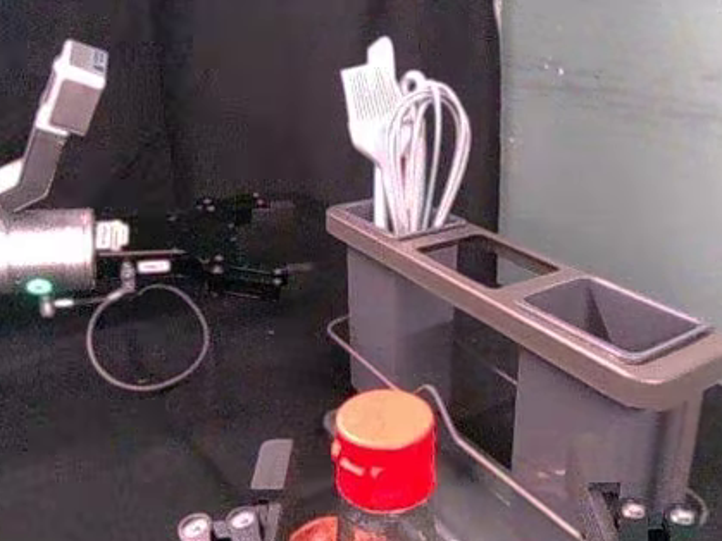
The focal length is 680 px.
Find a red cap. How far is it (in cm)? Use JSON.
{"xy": [383, 447], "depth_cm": 18.2}
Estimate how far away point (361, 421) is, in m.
0.193
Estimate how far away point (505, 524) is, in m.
0.378
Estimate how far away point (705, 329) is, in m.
0.265
